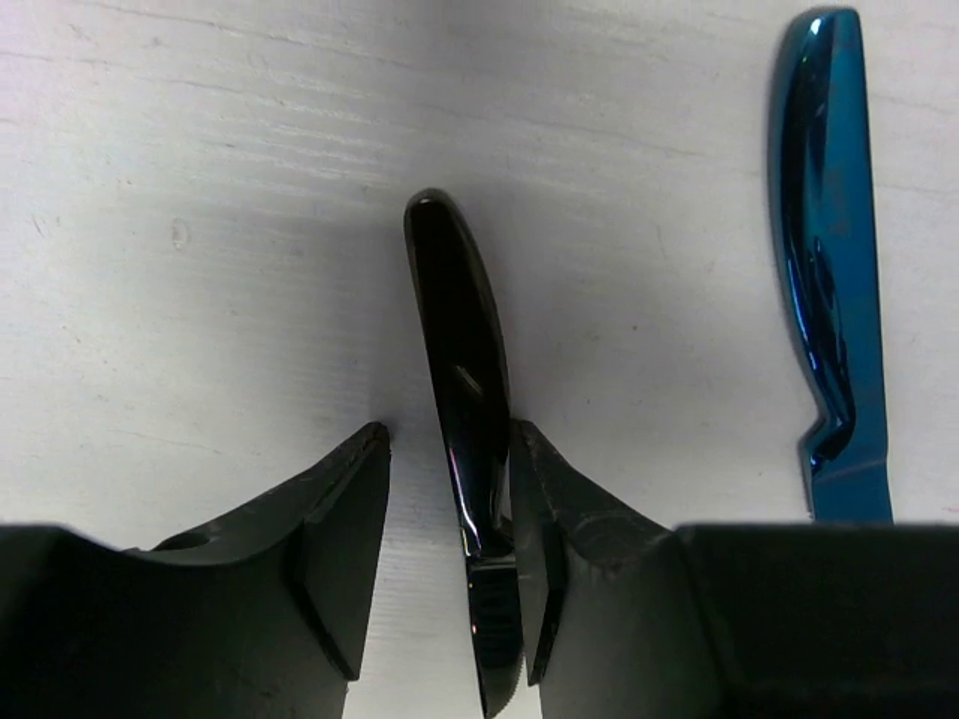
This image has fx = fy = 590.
Question: Is the knife at [820, 171] to your left, gripper-wise? True or false?
Answer: False.

